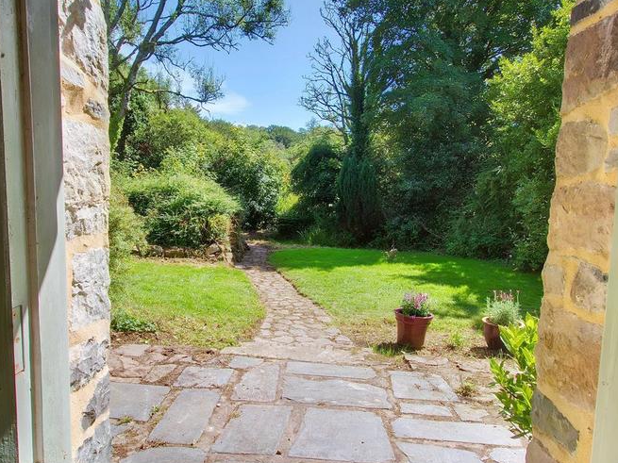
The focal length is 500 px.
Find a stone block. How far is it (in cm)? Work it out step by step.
Location: (454, 431)
Edges: (392, 426), (519, 438)
Span in pixels = √((519 - 392)² + (438 - 426)²) = 128 px
Real span ≈ 83.1 cm
Depth = focal length × real span / span in pixels = 500 × 83.1 / 128 = 324.6 cm
